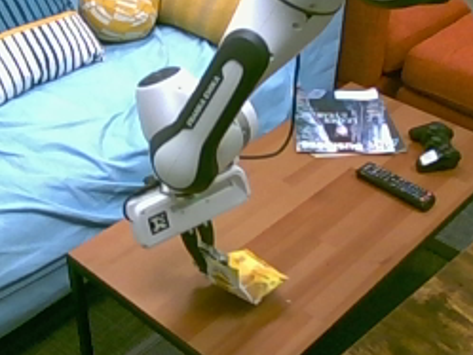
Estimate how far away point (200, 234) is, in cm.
121.1
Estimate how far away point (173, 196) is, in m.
1.15
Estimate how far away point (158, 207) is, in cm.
113.8
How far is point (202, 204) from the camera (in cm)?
117.6
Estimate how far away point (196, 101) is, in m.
0.94
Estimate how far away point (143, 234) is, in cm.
114.0
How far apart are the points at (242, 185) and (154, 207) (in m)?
0.15
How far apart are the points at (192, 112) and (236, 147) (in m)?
0.10
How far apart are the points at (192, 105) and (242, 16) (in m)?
0.13
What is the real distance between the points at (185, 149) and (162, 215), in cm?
21.0
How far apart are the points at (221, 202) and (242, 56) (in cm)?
35.5
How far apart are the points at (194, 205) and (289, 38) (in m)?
0.37
